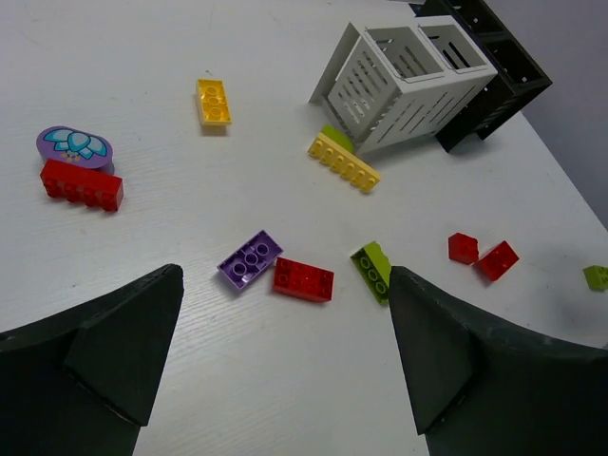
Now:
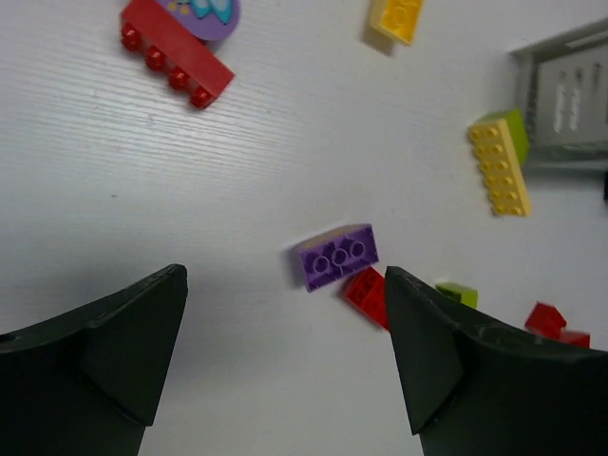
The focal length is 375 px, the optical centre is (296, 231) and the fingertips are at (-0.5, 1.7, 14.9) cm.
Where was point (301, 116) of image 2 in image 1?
[185, 191]
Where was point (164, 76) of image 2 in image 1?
[82, 203]
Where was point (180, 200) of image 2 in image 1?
[122, 271]
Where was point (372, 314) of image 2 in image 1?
[302, 290]
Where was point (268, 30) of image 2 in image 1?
[140, 154]
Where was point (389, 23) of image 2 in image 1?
[213, 117]
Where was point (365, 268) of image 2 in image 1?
[275, 259]
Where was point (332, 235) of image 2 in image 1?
[239, 248]
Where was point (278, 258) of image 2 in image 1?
[210, 281]
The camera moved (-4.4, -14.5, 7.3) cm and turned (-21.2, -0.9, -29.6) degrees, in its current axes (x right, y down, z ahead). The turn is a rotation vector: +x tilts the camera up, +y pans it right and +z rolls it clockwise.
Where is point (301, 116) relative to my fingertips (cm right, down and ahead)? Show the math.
Match in image 1: (185, 191)
Lens distortion: small
Without the rotation = (185, 191) rotated by (21.2, 0.9, 29.6) degrees = (253, -14)
Disparity in y = -14 - 116 = -130 px
Pixels from centre = -14 - 231 = -245 px
Depth = (focal length * move down - pixels from centre * move ahead) / disparity = (375 * (-14.5) - (-245) * 7.3) / (-130) = (-5437.5 - (-1788.5)) / (-130) = -3649 / (-130) = 28.1 cm
Right of the camera = (x - centre x) * depth / focal length = (301 - 296) * 28.1 / 375 = 0.4 cm
Down from the camera = (y - centre y) * depth / focal length = (116 - 231) * 28.1 / 375 = -8.6 cm
Offset = (right, down, depth) - fingertips = (0.4, -8.6, 28.1) - (-0.5, 1.7, 14.9) = (0.9, -10.3, 13.2) cm
Would the fingertips close on that exact spot? no
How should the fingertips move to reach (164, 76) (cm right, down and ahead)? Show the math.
Match in image 1: (82, 203)
Lens distortion: small
Without the rotation = (82, 203) rotated by (21.2, 0.9, 29.6) degrees = (142, -64)
Disparity in y = -64 - 76 = -140 px
Pixels from centre = -64 - 231 = -295 px
Depth = (focal length * move down - pixels from centre * move ahead) / disparity = (375 * (-14.5) - (-295) * 7.3) / (-140) = (-5437.5 - (-2153.5)) / (-140) = -3284 / (-140) = 23.5 cm
Right of the camera ≈ -8.4 cm
Down from the camera ≈ -9.9 cm
Offset = (right, down, depth) - fingertips = (-8.4, -9.9, 23.5) - (-0.5, 1.7, 14.9) = (-7.9, -11.6, 8.6) cm
Would the fingertips close on that exact spot? no
